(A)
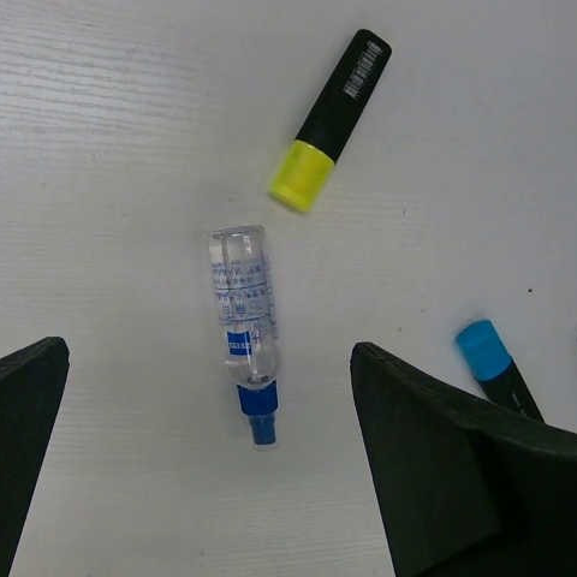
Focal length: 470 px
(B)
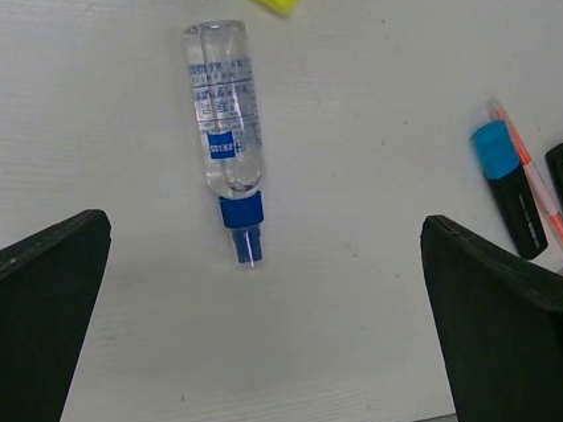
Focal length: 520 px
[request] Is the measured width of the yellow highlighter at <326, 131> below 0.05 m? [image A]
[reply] Yes.
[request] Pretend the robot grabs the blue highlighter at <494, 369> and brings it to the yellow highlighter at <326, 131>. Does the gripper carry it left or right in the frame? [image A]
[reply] Left.
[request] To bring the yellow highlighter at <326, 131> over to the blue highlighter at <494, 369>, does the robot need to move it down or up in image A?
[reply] Down.
